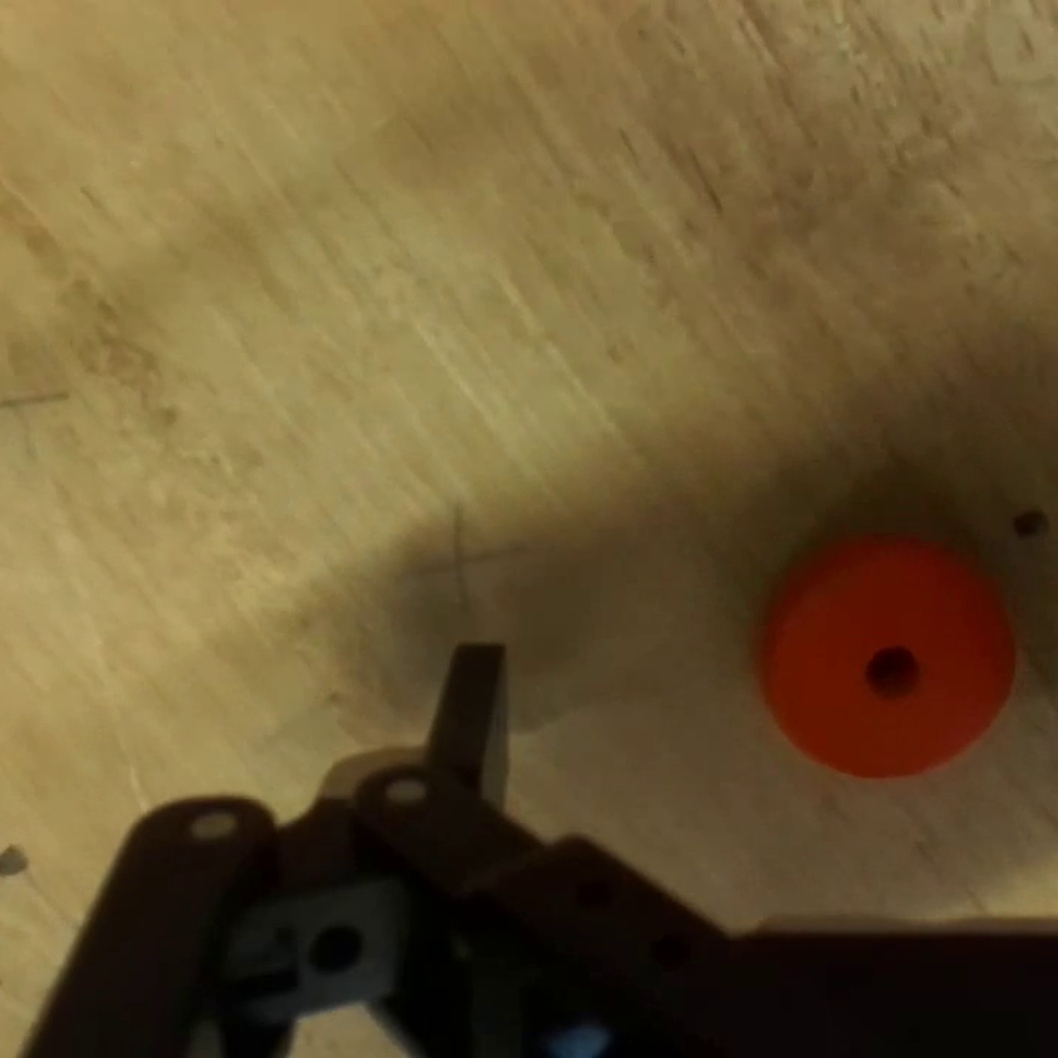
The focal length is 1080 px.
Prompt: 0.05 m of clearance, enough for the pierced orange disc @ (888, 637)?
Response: yes

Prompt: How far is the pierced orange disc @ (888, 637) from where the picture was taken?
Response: 15.3 cm

